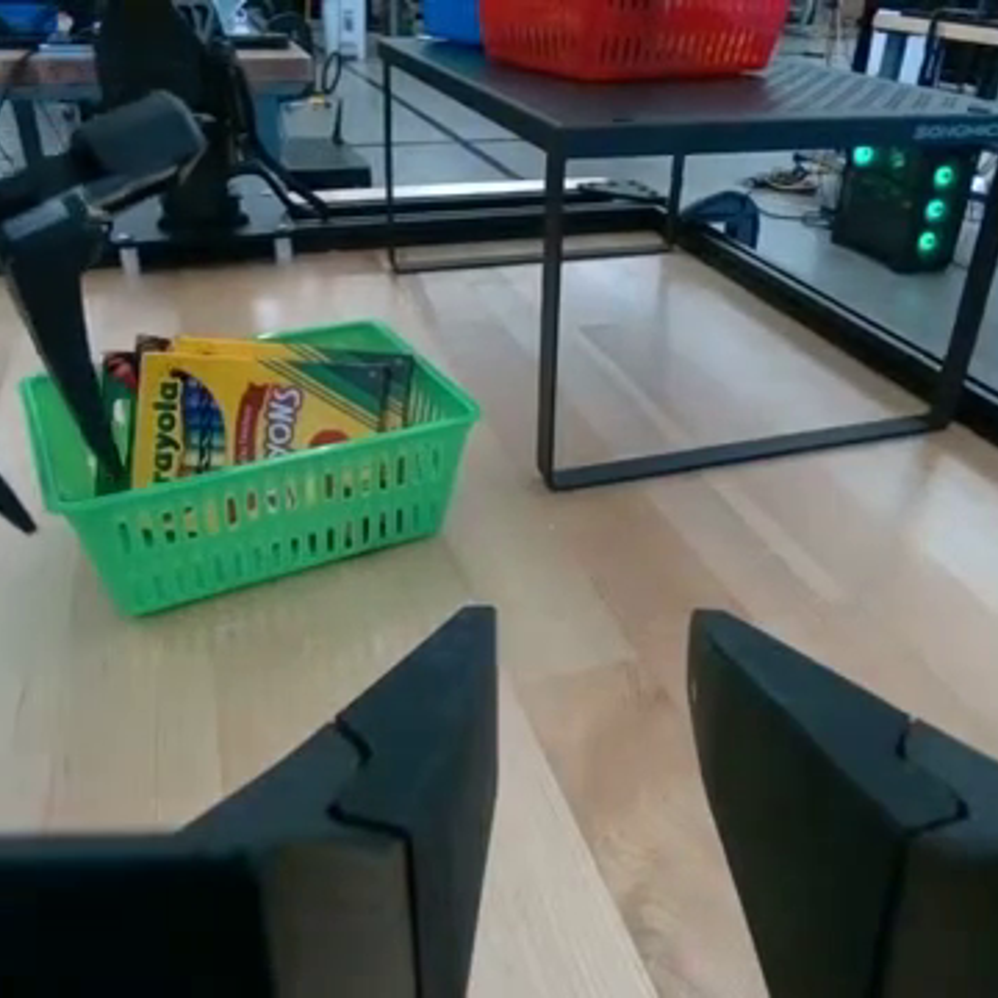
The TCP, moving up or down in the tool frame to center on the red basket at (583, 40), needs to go 10.7 cm up.
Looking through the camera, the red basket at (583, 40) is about 41.6 cm away.
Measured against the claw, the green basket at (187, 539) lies left.
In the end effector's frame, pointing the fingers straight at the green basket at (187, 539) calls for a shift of 12.6 cm left and 6.8 cm down.
